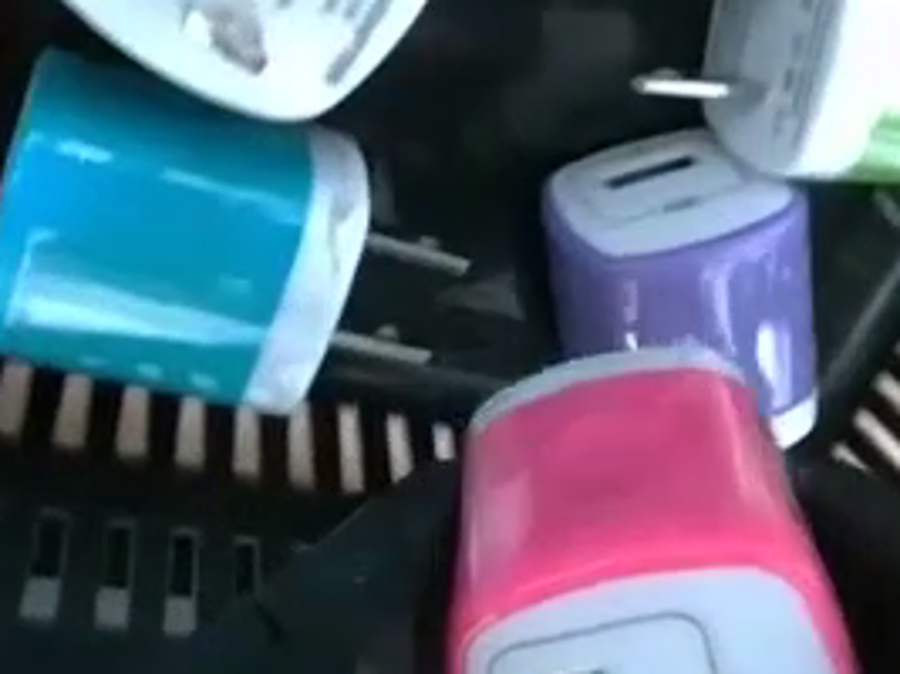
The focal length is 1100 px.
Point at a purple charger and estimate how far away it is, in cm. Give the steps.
Pixel: (675, 230)
Opposite edges: (554, 294), (810, 283)
Size in the image = √((810 - 554)² + (294 - 283)²) = 256 px
Real size ≈ 3.2 cm
Distance from the camera = focal length · real size / size in the image = 1100 · 3.2 / 256 = 13.8 cm
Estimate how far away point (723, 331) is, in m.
0.134
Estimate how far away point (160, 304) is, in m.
0.111
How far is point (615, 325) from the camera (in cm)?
13.6
